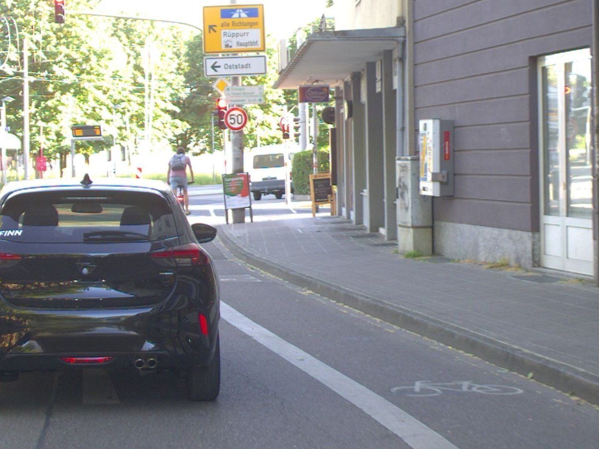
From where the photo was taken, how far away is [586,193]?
1832 cm

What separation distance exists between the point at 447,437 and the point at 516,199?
36.1 ft

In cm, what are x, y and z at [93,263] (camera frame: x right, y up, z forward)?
(-121, -23, 983)

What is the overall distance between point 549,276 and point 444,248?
4.39 meters

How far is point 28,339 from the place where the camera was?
9847 mm

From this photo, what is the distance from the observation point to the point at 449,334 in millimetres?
14524

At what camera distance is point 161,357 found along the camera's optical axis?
393 inches

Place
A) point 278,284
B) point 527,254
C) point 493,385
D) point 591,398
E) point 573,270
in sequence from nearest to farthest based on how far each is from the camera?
1. point 591,398
2. point 493,385
3. point 573,270
4. point 527,254
5. point 278,284

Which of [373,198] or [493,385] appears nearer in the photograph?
[493,385]

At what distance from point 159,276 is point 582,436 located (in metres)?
2.63

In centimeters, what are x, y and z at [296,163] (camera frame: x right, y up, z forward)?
(-13, 252, 6890)

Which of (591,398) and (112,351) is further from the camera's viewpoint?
(591,398)

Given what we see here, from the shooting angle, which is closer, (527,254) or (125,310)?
(125,310)

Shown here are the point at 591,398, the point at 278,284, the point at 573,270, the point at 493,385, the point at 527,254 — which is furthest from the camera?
the point at 278,284

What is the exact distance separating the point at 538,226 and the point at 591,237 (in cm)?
153

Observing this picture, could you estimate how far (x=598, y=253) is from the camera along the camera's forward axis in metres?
17.9

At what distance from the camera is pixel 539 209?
19429 mm

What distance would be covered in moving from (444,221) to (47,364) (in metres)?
14.1

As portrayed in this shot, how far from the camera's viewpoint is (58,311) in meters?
9.83

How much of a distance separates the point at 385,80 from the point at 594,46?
13.6m

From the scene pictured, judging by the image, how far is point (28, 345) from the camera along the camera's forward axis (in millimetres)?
9758

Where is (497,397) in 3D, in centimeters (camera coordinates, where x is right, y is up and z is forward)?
(132, -115, 1117)

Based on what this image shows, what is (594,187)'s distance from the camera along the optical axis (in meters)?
18.0
